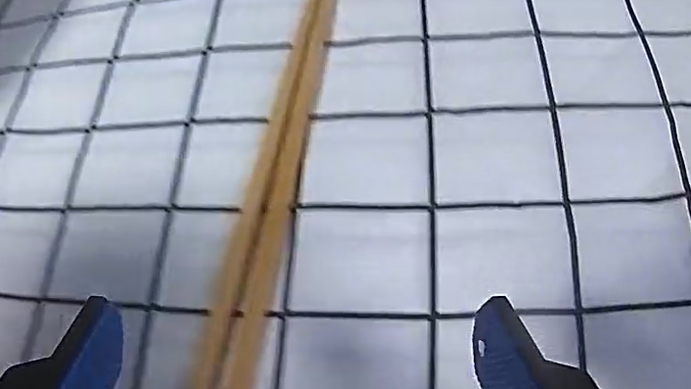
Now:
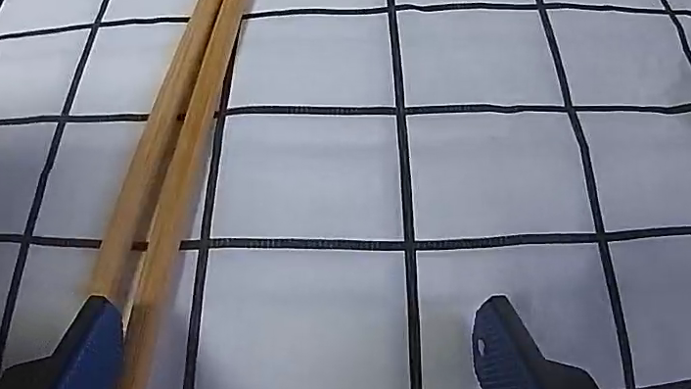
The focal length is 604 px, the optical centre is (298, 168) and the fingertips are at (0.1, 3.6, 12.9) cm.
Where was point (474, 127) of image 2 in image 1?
[488, 221]
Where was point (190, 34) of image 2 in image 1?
[269, 135]
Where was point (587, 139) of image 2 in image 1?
[577, 231]
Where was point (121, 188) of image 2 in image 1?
[223, 269]
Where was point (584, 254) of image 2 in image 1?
[565, 324]
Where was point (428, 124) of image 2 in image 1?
[453, 219]
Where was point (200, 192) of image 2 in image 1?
[279, 273]
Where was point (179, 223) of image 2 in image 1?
[264, 297]
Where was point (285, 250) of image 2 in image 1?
[342, 320]
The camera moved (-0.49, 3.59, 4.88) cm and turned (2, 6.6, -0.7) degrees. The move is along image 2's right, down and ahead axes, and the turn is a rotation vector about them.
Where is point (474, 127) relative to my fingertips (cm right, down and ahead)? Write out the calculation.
In image 1: (488, 221)
Lens distortion: small
Without the rotation = (488, 221) rotated by (-2, -6.6, 0.7) degrees = (414, 242)
Parallax in y = 242 - 127 = 115 px
Pixels from centre = 242 - 168 = 74 px
Depth = (focal length * move down - pixels from centre * move ahead) / parallax = (604 * 3.59 - 74 * 4.88) / 115 = (2168.36 - 361.12) / 115 = 1807.24 / 115 = 15.7 cm
Right of the camera = (x - centre x) * depth / focal length = (474 - 298) * 15.7 / 604 = 4.6 cm
Down from the camera = (y - centre y) * depth / focal length = (127 - 168) * 15.7 / 604 = -1.1 cm
Offset = (right, down, depth) - fingertips = (4.6, -1.1, 15.7) - (0.1, 3.6, 12.9) = (4.5, -4.7, 2.8) cm
Between the fingers? no
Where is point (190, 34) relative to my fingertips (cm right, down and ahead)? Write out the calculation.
In image 1: (269, 135)
Lens distortion: small
Without the rotation = (269, 135) rotated by (-2, -6.6, 0.7) degrees = (199, 155)
Parallax in y = 155 - 34 = 121 px
Pixels from centre = 155 - 168 = -13 px
Depth = (focal length * move down - pixels from centre * move ahead) / parallax = (604 * 3.59 - (-13) * 4.88) / 121 = (2168.36 - (-63.44)) / 121 = 2231.8 / 121 = 18.4 cm
Right of the camera ≈ -3.4 cm
Down from the camera ≈ -4.2 cm
Offset = (right, down, depth) - fingertips = (-3.4, -4.2, 18.4) - (0.1, 3.6, 12.9) = (-3.5, -7.8, 5.5) cm
Between the fingers? no
